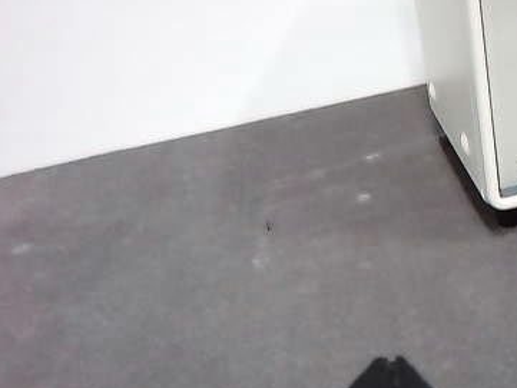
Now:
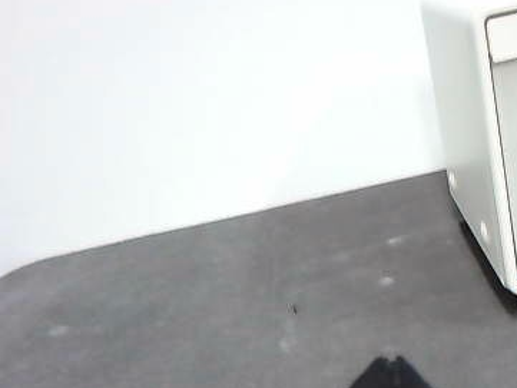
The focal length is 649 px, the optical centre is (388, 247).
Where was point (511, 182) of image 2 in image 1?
[495, 88]
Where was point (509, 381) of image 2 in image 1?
[487, 296]
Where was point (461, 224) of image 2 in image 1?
[441, 138]
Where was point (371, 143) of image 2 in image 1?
[347, 55]
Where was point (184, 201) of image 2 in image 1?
[150, 116]
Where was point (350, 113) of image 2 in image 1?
[324, 22]
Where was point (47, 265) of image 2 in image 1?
[9, 183]
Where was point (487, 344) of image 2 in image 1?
[466, 260]
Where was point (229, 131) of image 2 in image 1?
[196, 39]
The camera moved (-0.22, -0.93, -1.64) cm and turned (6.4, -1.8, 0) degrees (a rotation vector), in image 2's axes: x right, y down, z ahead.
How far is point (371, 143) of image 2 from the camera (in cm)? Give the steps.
Same point in image 1: (347, 55)
Lens distortion: small
Without the rotation = (347, 55) rotated by (-6.4, 1.8, 0) degrees = (368, 132)
Parallax in y = 132 − 143 = -11 px
Pixels from centre = 132 − 247 = -115 px
Depth = (focal length × move down − pixels from centre × move ahead) ÷ parallax = (649 × (-0.93) − (-115) × (-1.64)) ÷ (-11) = (-603.57 − 188.6) ÷ (-11) = -792.17 ÷ (-11) = 72.0 cm
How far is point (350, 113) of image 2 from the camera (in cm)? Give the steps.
Same point in image 1: (324, 22)
Lens distortion: small
Without the rotation = (324, 22) rotated by (-6.4, 1.8, 0) degrees = (346, 101)
Parallax in y = 101 − 113 = -12 px
Pixels from centre = 101 − 247 = -146 px
Depth = (focal length × move down − pixels from centre × move ahead) ÷ parallax = (649 × (-0.93) − (-146) × (-1.64)) ÷ (-12) = (-603.57 − 239.44) ÷ (-12) = -843.01 ÷ (-12) = 70.3 cm
